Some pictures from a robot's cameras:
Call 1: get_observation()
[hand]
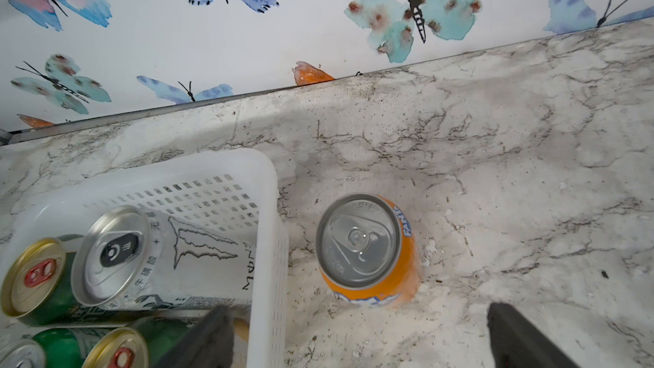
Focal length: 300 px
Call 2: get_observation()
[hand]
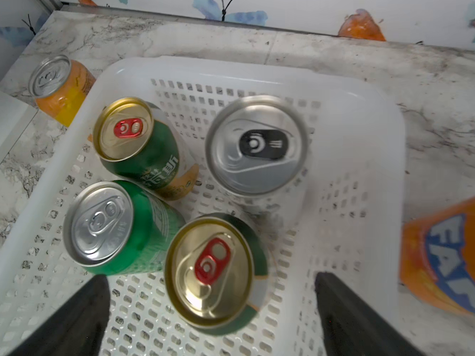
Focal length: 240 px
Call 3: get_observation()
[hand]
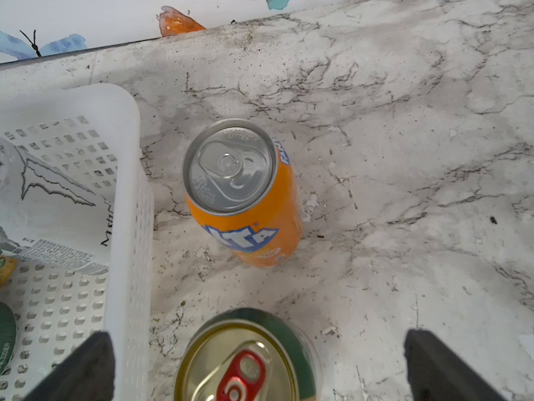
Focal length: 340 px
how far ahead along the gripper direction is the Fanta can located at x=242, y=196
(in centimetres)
approximately 8.7 centimeters
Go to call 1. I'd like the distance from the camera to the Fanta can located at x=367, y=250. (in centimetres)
approximately 17.5 centimeters
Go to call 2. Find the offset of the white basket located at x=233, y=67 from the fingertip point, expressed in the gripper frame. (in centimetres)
2.1 centimeters to the right, 5.8 centimeters up, 15.5 centimeters forward
